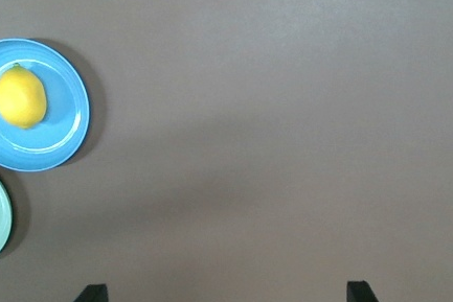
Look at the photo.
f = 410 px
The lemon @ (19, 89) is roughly 6.9 centimeters across.
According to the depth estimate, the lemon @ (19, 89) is 55.0 centimeters from the camera.
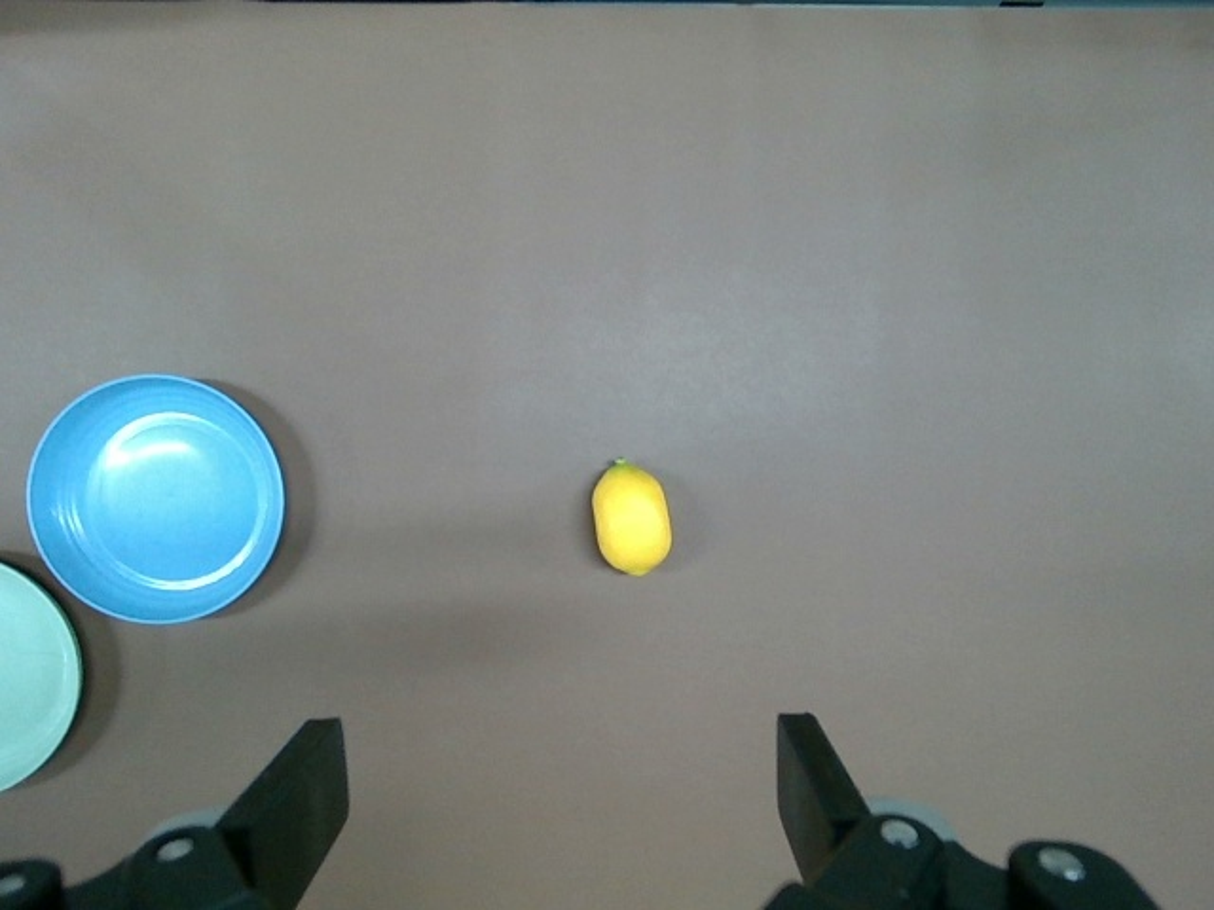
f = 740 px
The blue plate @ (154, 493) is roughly 19.7 centimeters across.
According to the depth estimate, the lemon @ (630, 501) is 55.5 centimeters from the camera.
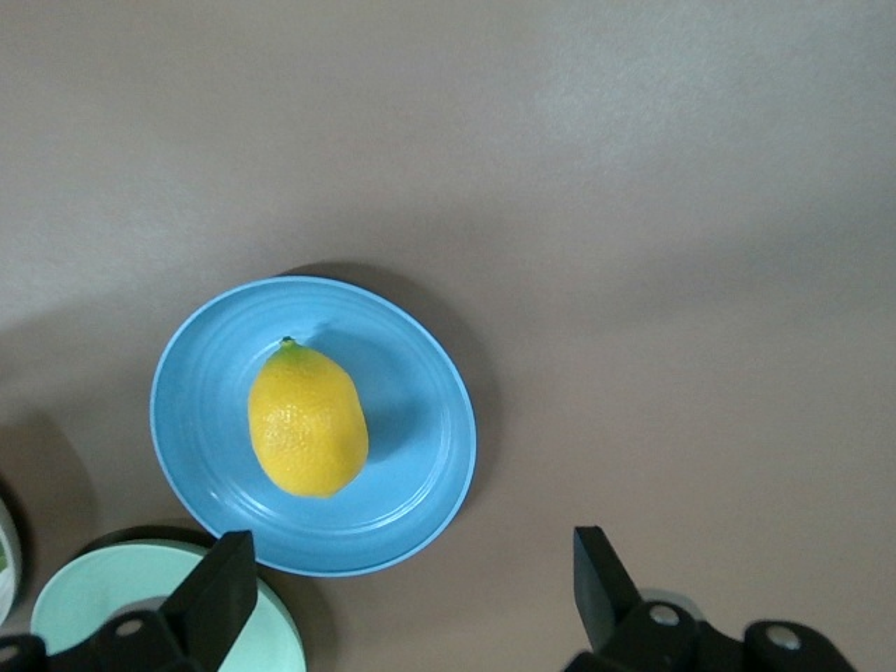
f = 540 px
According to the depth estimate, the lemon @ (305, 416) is 27.9 centimeters from the camera.
